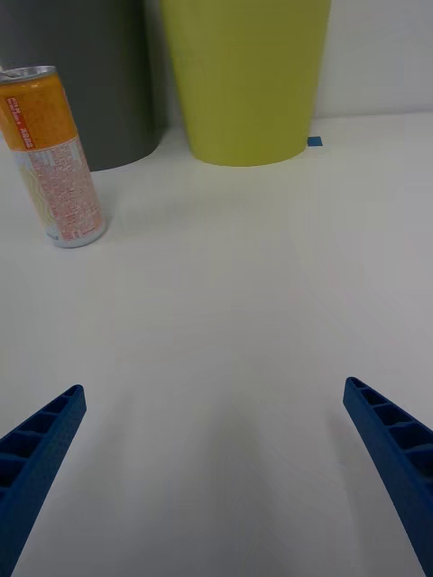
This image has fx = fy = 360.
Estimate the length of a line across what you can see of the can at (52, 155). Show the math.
Actual size: about 4.9 cm
Endpoints: (18, 166), (81, 146)
Size in pixels = sqrt((81 - 18)^2 + (166 - 146)^2) = 66 px
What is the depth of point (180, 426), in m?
0.176
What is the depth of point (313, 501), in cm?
14.6
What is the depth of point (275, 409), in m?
0.179
